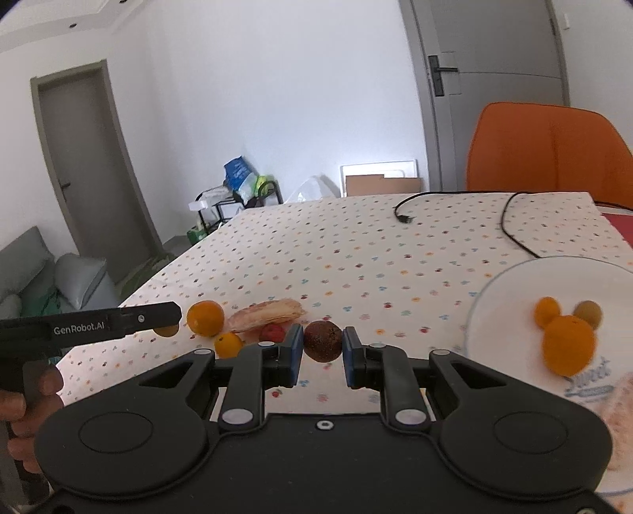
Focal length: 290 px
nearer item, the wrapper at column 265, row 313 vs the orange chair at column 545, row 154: the wrapper
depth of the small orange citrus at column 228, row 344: 23.0 cm
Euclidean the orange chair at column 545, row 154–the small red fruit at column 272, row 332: 68.1 cm
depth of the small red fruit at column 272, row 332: 23.7 cm
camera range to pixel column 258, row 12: 132.9 cm
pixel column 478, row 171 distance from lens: 53.5 cm
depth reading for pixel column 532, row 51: 94.4 cm
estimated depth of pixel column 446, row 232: 35.5 cm
